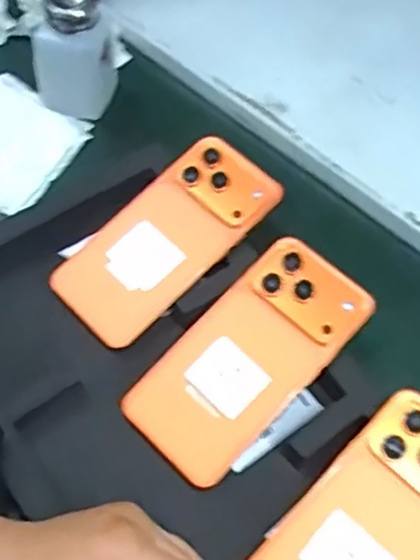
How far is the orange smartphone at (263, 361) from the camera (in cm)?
42.6
